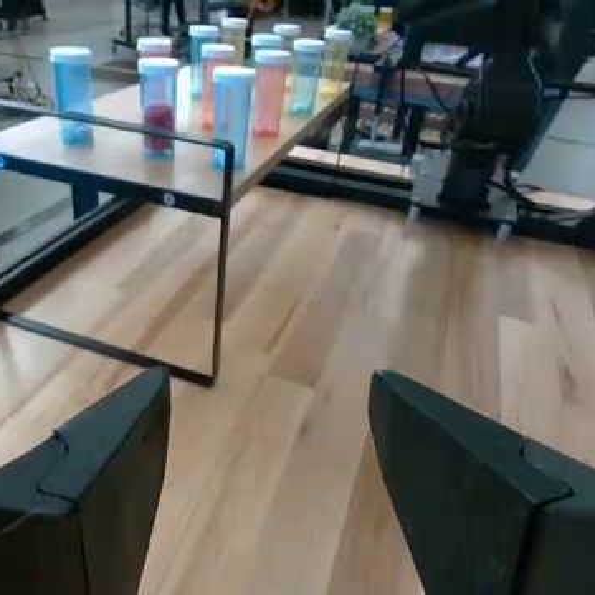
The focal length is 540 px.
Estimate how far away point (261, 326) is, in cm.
45.7
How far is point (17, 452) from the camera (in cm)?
32.8
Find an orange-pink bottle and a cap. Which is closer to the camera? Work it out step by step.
Orange-pink bottle: at (270, 58), depth ≈ 40.1 cm
Cap: at (65, 55), depth ≈ 34.6 cm
Comparison: 34.6 < 40.1
Answer: cap
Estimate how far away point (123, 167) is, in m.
0.343
